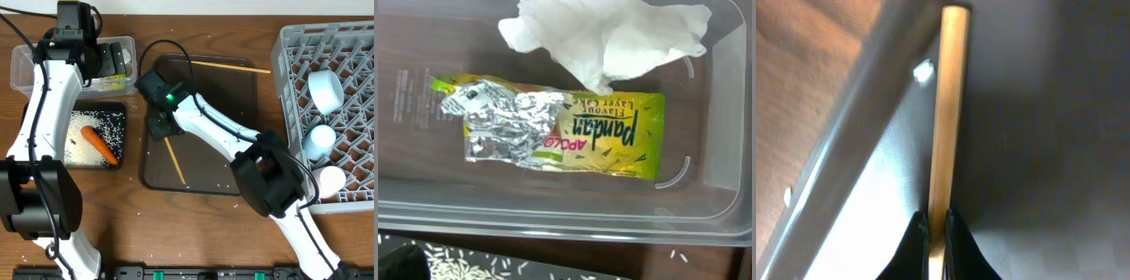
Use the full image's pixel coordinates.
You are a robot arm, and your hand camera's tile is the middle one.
Prompt: What's the distance between the gripper's fingertips and the crumpled white tissue at x=605, y=35 (cm)? No need to be exact. Number only.
Response: 14

Prompt: What is the fingertip distance to the green-yellow foil wrapper at x=557, y=133 (cm)? No need to be exact. Number only.
Response: 15

